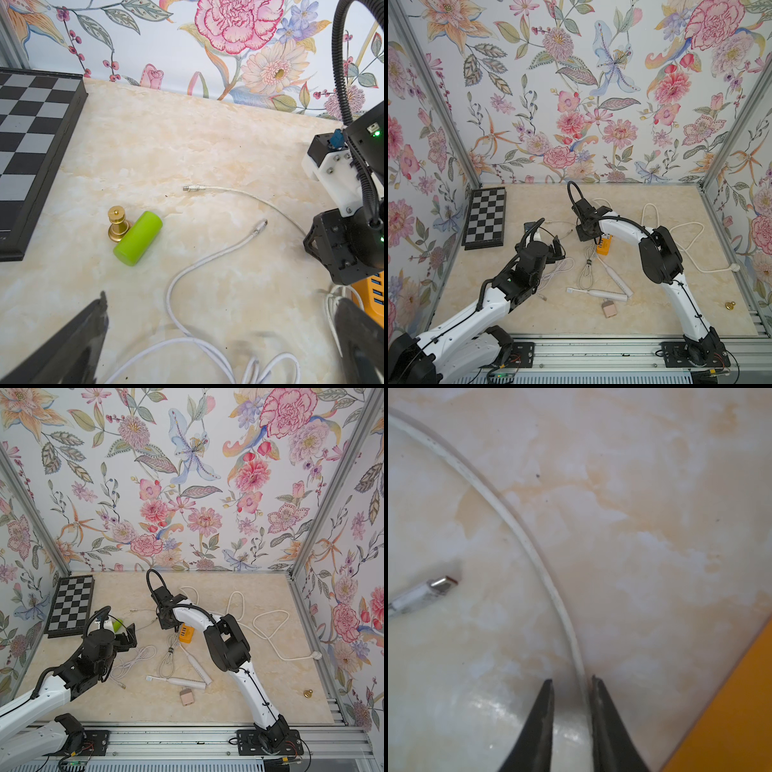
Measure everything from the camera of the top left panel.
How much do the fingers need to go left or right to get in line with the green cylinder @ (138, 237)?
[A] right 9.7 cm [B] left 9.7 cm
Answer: B
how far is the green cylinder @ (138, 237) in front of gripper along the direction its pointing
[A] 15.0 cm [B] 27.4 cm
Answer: A
